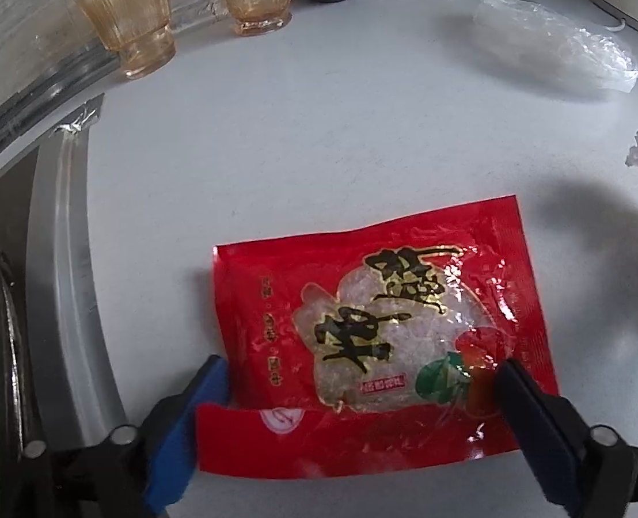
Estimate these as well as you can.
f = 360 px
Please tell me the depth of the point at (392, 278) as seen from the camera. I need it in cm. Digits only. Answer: 11.7
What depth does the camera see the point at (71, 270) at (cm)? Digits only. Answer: 14.4
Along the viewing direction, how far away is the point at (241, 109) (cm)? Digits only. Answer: 18.6
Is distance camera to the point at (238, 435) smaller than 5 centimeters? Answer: No
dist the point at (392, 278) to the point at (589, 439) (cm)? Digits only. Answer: 7.9
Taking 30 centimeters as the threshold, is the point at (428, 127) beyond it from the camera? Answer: No
